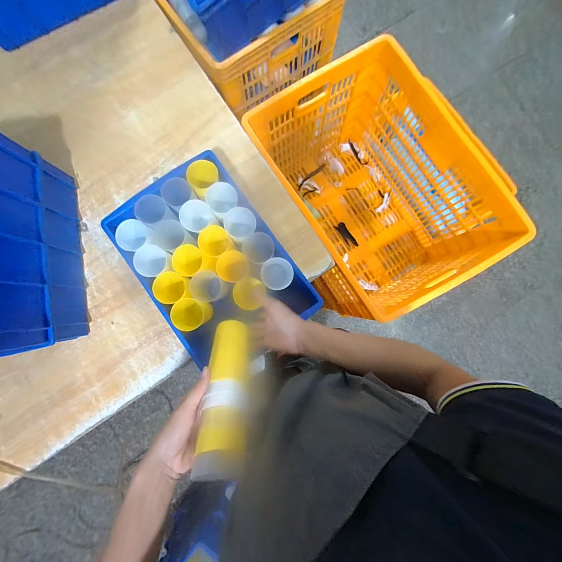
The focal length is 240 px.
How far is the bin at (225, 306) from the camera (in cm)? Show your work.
Endpoints: (195, 156), (306, 317)
Actual size: about 43.2 cm
Apparent size = sqrt((306 - 195)^2 + (317 - 156)^2) = 196 px
Depth = focal length * actual size / apparent size = 240 * 43.2 / 196 = 52.9 cm
